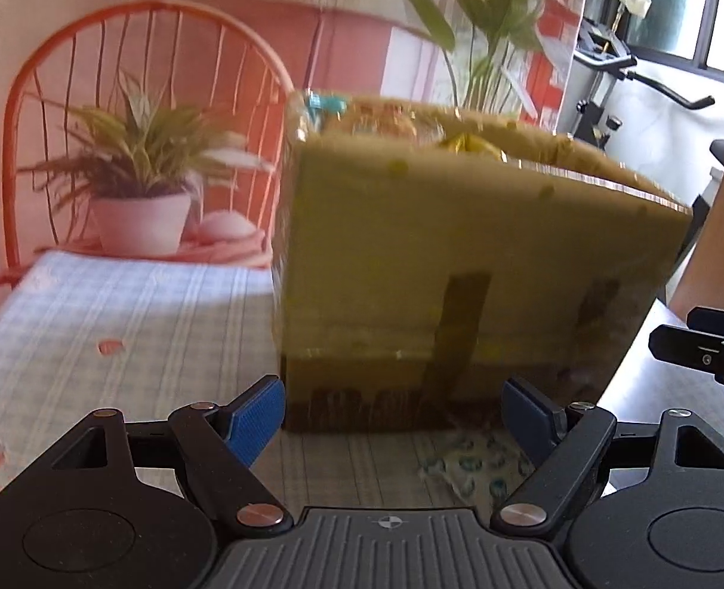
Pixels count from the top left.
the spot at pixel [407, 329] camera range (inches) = 10.9
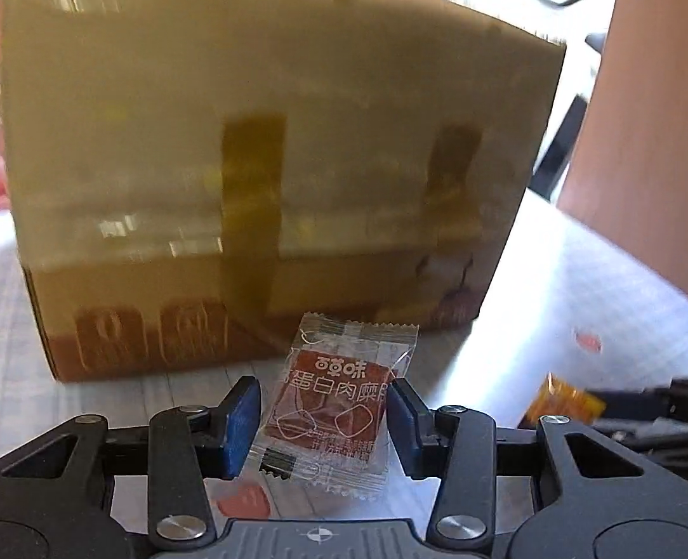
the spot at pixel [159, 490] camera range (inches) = 2.7
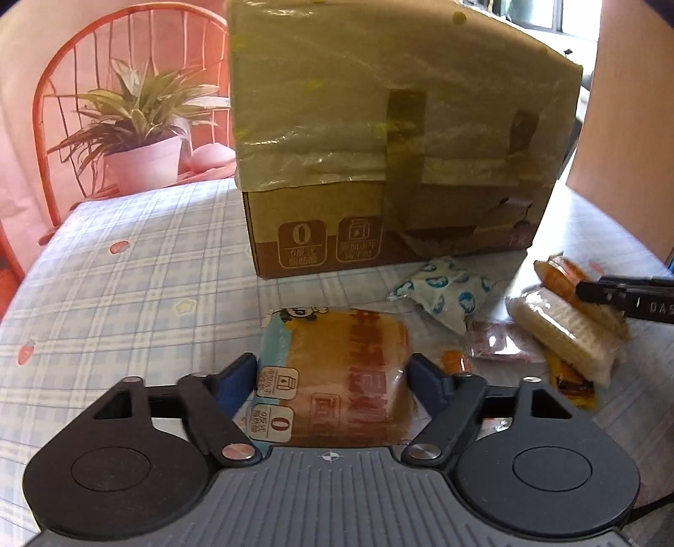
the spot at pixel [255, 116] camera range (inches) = 6.5
